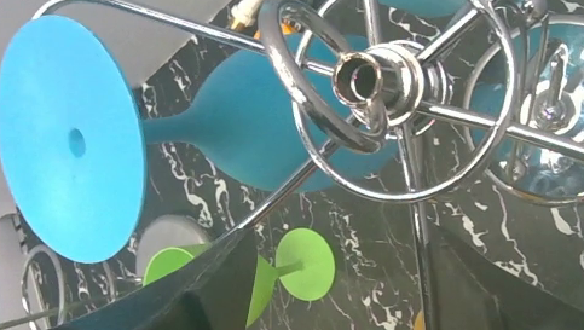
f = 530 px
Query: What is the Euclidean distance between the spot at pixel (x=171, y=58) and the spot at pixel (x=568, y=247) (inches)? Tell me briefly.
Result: Estimated: 19.5 inches.
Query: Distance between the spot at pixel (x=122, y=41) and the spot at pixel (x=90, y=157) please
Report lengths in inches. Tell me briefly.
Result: Around 18.8 inches, point to point.
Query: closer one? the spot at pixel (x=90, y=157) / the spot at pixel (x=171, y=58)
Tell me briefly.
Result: It's the spot at pixel (x=90, y=157).
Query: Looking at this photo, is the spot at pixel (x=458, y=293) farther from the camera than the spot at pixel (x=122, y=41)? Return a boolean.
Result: False
